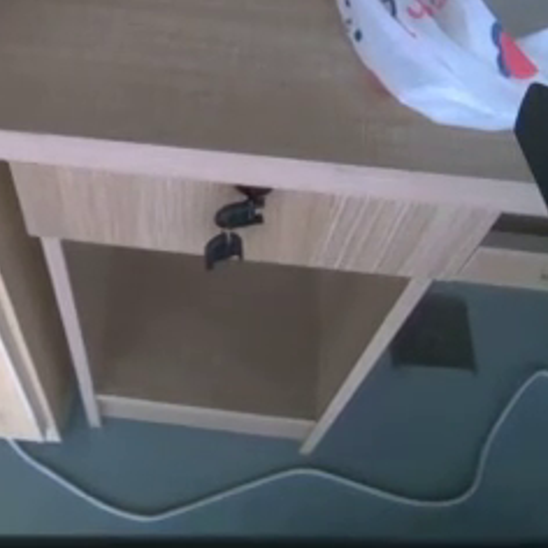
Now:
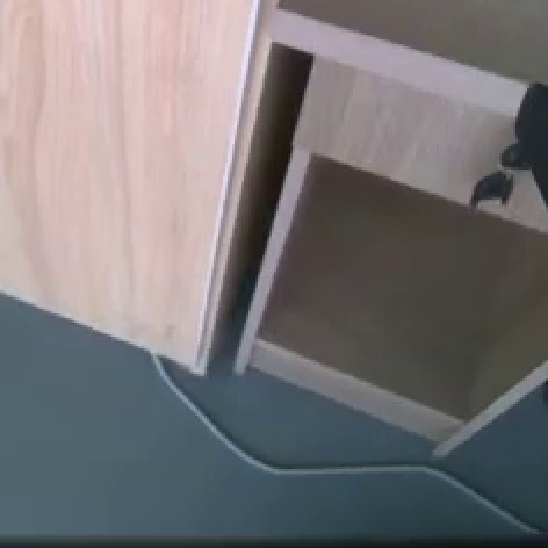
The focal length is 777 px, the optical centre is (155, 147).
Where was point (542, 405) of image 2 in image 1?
[392, 371]
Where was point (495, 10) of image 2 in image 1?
[172, 69]
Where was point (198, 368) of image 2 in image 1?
[47, 437]
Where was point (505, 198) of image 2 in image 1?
[240, 254]
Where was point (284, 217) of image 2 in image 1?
[63, 291]
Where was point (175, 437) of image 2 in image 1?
[42, 514]
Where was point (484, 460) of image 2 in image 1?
[346, 447]
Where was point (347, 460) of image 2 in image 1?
[219, 486]
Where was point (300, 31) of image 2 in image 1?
out of view
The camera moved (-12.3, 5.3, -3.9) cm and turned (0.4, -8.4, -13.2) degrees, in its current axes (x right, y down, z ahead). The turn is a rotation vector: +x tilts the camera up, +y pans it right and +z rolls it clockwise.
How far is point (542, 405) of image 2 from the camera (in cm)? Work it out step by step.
Match in image 1: (392, 371)
Lens distortion: small
Corrected for the turn = (392, 371) rotated by (-0.4, 8.4, 13.2) degrees = (460, 453)
Parallax in x = 460 - 542 = -82 px
Pixels from centre = 460 - 155 = 305 px
Depth = (focal length * move right - pixels from centre * move ahead) / parallax = (777 * (-12.3) - 305 * (-3.9)) / (-82) = (-9557.1 - (-1189.5)) / (-82) = -8367.6 / (-82) = 102.0 cm
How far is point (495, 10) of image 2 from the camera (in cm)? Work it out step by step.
Match in image 1: (172, 69)
Lens distortion: small
Corrected for the turn = (172, 69) rotated by (-0.4, 8.4, 13.2) degrees = (303, 93)
Parallax in x = 303 - 495 = -192 px
Pixels from centre = 303 - 155 = 148 px
Depth = (focal length * move right - pixels from centre * move ahead) / parallax = (777 * (-12.3) - 148 * (-3.9)) / (-192) = (-9557.1 - (-577.2)) / (-192) = -8979.9 / (-192) = 46.8 cm
